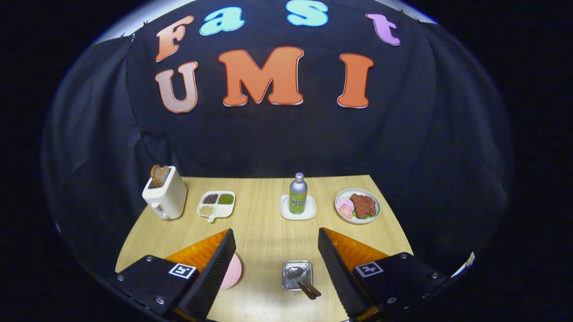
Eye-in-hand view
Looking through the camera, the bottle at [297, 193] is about 20.1 inches away.
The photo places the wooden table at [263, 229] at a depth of 20.6 inches.
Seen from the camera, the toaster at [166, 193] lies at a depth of 18.0 inches.
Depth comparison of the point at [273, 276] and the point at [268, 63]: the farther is the point at [268, 63].
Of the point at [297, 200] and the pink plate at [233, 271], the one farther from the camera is the point at [297, 200].
